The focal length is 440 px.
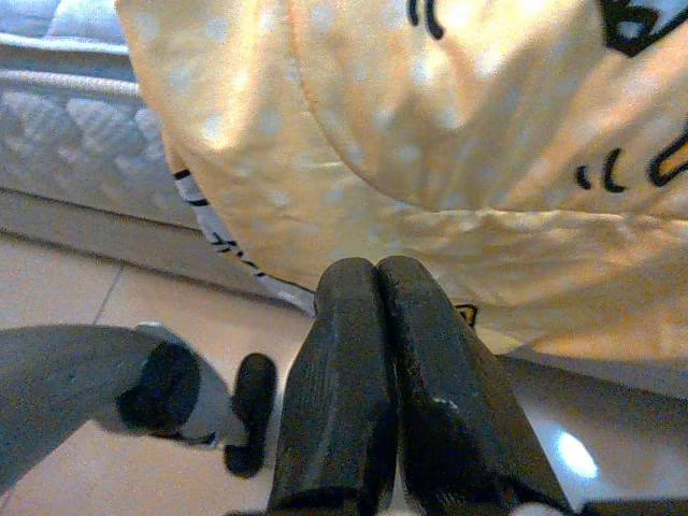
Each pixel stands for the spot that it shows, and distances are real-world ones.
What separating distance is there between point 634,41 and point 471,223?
4.34 inches

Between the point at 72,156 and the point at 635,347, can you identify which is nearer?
the point at 635,347

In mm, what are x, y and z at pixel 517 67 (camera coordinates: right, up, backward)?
(76, 83, -187)

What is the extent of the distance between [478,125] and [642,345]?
9.15 inches

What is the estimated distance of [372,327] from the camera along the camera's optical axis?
0.227 ft

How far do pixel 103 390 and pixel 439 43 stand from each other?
0.31 m

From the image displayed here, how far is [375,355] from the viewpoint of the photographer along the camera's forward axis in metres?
0.07

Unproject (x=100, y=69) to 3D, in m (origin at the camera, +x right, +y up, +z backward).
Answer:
(-0.176, 0.139, -0.318)

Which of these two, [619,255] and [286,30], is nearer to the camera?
[286,30]

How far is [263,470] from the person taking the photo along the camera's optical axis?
673 millimetres

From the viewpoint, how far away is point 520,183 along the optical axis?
227mm

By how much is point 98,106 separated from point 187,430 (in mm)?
302

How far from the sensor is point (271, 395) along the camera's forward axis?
0.67 meters

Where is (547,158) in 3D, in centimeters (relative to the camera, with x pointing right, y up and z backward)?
(10.3, 5.0, -21.6)

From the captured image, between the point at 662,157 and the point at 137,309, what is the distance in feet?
2.67

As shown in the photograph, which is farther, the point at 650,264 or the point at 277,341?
the point at 277,341

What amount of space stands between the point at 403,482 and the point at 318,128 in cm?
18.1

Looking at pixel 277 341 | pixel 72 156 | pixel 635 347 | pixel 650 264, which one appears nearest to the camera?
pixel 650 264

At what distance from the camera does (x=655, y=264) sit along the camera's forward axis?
24.9 centimetres

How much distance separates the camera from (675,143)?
0.645 ft

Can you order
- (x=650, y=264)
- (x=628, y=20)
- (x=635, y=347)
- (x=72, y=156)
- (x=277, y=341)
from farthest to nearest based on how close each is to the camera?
(x=277, y=341)
(x=72, y=156)
(x=635, y=347)
(x=650, y=264)
(x=628, y=20)

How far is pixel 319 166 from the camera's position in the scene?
9.05 inches

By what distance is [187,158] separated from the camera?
245 mm
